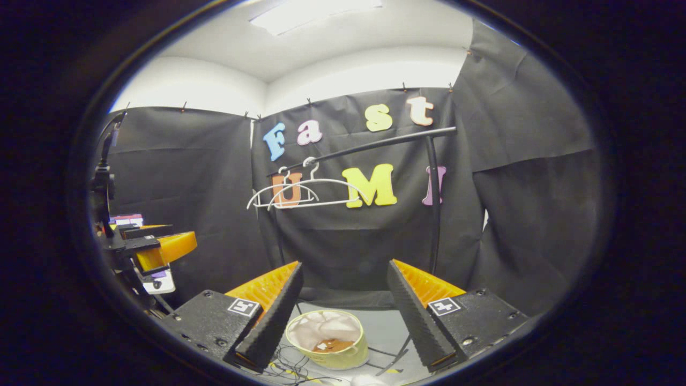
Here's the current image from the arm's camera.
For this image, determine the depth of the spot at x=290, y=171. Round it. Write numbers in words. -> one hundred thirty centimetres
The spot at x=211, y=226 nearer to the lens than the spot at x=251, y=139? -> yes
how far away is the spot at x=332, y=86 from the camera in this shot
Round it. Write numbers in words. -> one hundred sixty-three centimetres
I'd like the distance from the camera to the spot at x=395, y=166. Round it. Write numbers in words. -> one hundred nine centimetres
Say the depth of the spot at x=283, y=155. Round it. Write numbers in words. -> one hundred thirty-four centimetres
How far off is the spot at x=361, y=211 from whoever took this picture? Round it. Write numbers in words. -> one hundred seventeen centimetres
